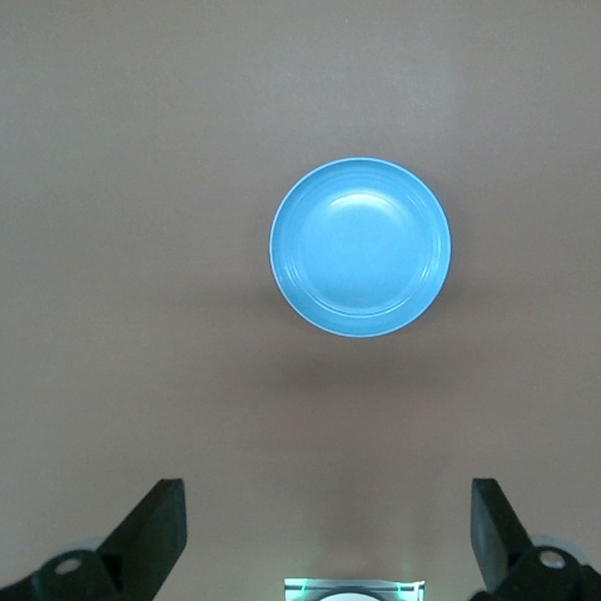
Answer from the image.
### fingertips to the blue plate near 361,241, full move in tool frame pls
0.010 m to the right; 0.101 m up; 0.393 m forward

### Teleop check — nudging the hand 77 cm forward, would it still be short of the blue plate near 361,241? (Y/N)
N

